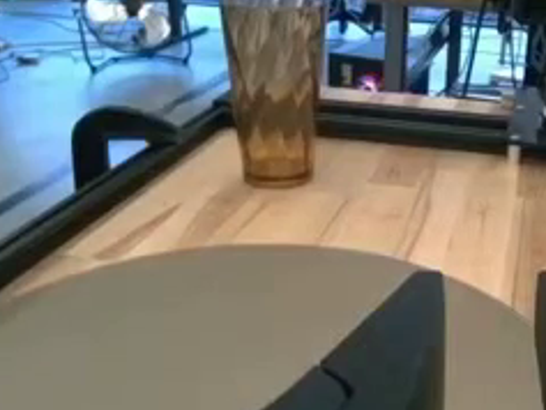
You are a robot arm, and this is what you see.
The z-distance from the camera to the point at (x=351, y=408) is 6.6 centimeters.
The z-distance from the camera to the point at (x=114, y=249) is 57.4 centimeters.
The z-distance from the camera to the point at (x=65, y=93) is 386.4 centimeters.
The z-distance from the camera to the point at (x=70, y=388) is 42.7 centimeters.
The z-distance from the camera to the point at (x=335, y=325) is 46.5 centimeters.
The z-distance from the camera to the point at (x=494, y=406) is 38.5 centimeters.
